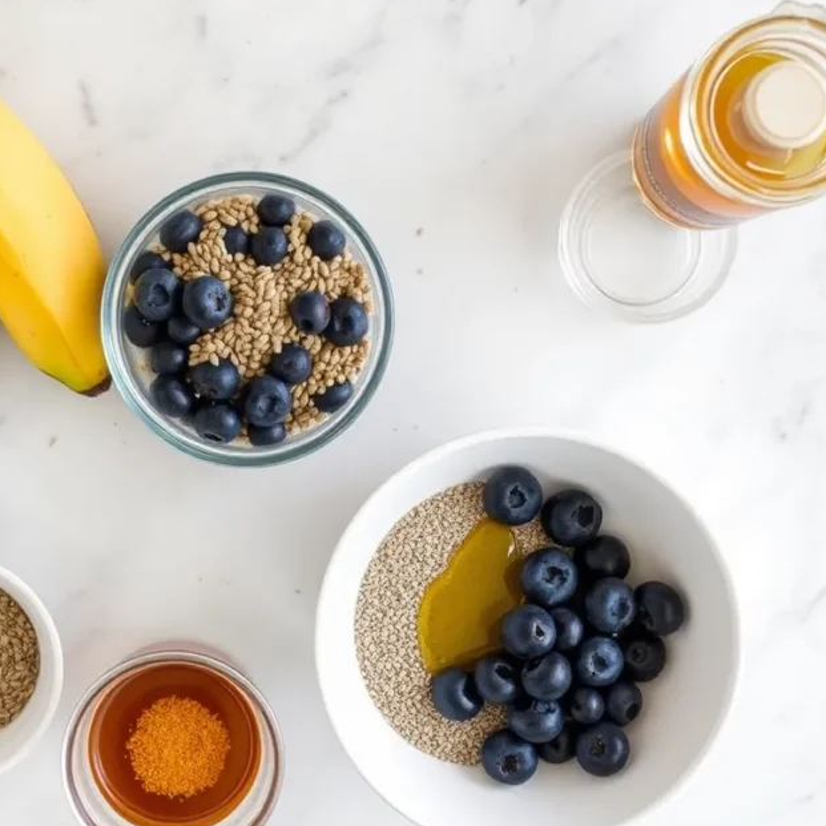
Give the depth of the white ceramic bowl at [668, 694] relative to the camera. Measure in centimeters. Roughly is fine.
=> Around 53 centimeters.
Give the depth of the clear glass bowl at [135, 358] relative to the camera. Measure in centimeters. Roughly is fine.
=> Around 52 centimeters.
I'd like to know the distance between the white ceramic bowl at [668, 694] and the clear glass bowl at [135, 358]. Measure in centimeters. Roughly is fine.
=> I get 21 centimeters.
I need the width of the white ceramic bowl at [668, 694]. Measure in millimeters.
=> That'd be about 139 millimeters.
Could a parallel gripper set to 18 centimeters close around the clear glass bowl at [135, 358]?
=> yes
